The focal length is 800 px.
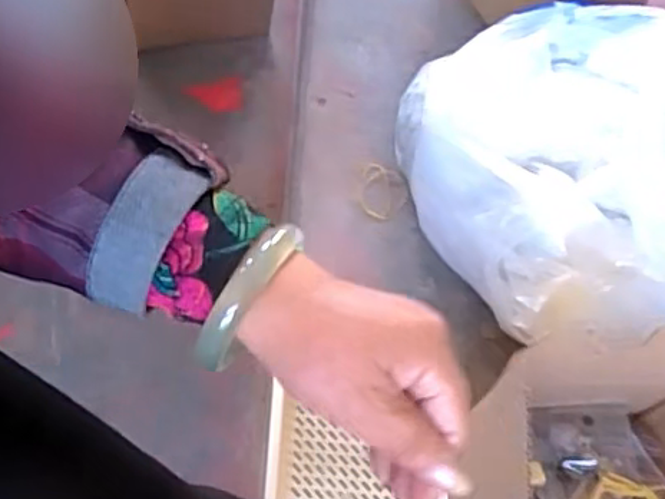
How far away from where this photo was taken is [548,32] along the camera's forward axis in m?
0.700

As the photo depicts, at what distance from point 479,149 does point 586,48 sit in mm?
162

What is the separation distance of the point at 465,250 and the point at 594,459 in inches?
7.84

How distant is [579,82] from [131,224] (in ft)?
1.537

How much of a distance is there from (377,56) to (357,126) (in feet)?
0.258

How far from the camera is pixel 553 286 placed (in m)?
0.579

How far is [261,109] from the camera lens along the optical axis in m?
1.047

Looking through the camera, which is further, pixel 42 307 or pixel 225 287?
pixel 42 307

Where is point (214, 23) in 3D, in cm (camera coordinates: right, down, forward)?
(-15.6, -29.5, 101.8)

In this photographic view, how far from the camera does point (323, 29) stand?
836 mm

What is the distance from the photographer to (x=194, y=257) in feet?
1.085

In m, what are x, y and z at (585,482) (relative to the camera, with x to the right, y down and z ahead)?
(0.159, 0.148, 0.533)

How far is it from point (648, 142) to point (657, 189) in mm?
38

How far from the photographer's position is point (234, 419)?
0.864m

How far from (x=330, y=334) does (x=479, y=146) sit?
33.7cm

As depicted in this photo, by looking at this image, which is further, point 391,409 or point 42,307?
point 42,307

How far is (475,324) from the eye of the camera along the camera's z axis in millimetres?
698

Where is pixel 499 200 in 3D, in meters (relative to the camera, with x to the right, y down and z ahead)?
(0.123, -0.038, 0.610)

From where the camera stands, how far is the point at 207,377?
0.862m

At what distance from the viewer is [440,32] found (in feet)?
2.708
